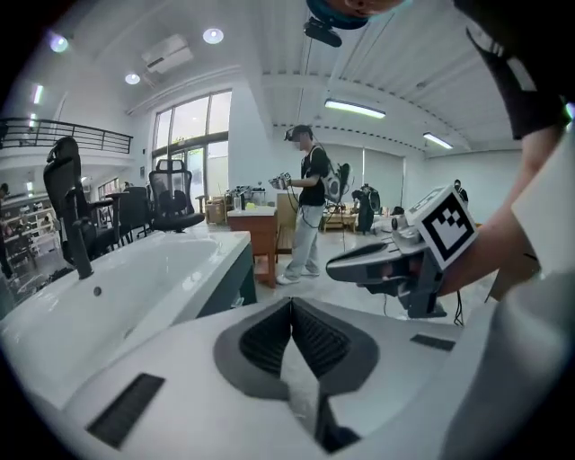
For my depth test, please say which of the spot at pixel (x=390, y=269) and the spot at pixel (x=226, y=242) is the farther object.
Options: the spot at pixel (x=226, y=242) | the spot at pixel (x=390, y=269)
the spot at pixel (x=226, y=242)
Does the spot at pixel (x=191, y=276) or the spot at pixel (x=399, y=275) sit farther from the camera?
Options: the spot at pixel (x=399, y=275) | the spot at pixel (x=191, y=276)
the spot at pixel (x=191, y=276)
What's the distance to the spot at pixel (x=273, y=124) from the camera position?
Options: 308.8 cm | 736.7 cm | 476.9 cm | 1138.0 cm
308.8 cm
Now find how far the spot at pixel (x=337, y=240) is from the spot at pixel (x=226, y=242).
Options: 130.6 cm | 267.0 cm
267.0 cm
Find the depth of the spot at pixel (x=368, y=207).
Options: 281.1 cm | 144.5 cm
281.1 cm
